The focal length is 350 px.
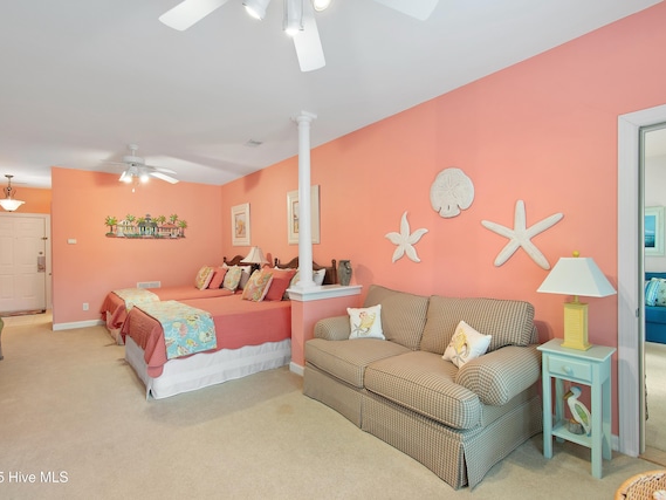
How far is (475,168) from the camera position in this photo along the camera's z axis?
9.37 feet

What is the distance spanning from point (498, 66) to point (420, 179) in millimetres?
1063

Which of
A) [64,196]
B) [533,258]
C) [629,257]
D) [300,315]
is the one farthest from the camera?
[64,196]

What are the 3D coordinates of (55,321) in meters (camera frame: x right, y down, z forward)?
(-4.32, 1.11, 5.45)

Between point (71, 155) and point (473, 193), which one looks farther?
point (71, 155)

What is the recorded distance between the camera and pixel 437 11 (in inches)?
77.7

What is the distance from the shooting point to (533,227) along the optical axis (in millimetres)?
2515

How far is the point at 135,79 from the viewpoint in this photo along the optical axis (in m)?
2.72

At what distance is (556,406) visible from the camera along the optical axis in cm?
227

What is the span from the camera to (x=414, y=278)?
10.9 ft

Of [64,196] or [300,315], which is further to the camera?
[64,196]

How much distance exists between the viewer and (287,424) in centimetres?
256

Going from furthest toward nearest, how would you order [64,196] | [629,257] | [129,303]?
[64,196] > [129,303] > [629,257]

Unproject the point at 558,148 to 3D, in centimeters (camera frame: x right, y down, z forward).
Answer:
(157, -71, 240)

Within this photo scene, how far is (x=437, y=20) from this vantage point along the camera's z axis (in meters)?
2.06

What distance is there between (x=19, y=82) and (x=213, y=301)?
2.70m

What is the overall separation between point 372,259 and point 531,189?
1697 millimetres

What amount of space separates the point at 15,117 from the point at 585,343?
204 inches

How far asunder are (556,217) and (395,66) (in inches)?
62.3

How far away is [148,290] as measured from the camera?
18.3 feet

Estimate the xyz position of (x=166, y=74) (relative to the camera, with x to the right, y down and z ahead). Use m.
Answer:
(-1.27, -1.34, 2.66)

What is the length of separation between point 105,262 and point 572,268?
653cm

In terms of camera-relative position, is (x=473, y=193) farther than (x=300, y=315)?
No
